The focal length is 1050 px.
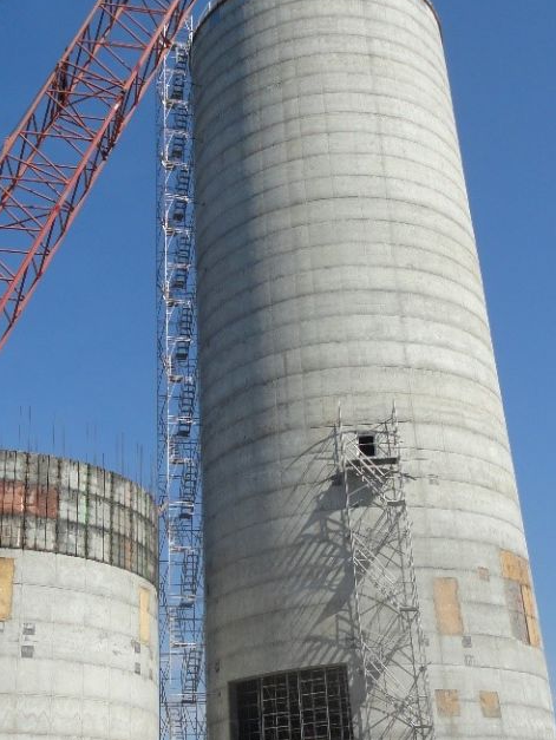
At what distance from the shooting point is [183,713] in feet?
150

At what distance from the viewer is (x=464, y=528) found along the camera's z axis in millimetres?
36397

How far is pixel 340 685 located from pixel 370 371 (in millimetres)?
10853

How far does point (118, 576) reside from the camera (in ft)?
120

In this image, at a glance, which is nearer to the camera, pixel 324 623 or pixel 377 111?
pixel 324 623

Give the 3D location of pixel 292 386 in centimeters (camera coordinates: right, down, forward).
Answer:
(50, 60, 3852)

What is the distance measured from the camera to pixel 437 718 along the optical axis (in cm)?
3352

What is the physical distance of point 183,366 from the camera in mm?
53195

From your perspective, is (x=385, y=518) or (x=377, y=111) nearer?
(x=385, y=518)

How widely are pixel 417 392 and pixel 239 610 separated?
395 inches

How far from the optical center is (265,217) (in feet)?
135

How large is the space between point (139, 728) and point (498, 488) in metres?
15.1

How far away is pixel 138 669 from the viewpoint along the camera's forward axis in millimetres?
36180

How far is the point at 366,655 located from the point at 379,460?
646cm

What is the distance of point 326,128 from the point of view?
137 ft

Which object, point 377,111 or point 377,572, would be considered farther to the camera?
point 377,111

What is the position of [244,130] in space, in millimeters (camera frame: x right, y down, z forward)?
(-1371, -9818, 43297)

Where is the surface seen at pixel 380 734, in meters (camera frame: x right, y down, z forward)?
(3.21, 11.48, 33.46)

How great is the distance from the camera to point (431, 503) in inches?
1429

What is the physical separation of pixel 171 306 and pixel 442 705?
1046 inches

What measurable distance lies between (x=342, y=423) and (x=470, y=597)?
23.7 feet
